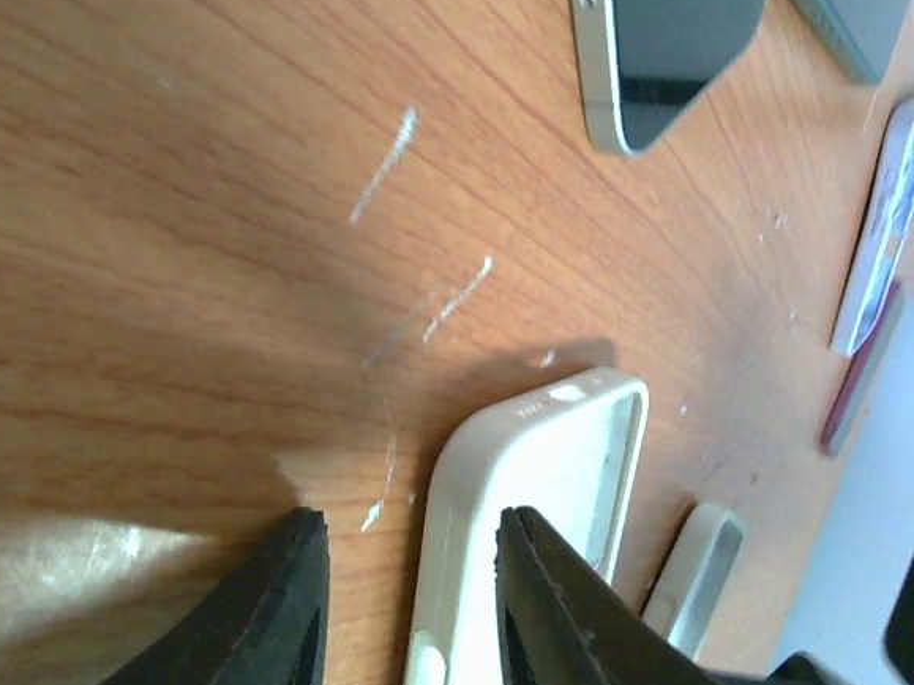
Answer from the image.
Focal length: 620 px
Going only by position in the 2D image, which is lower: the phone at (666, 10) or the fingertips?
the fingertips
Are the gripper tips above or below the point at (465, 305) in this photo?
below
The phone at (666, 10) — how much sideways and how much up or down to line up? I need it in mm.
49 to the right, 76 up
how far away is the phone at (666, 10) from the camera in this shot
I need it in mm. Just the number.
119
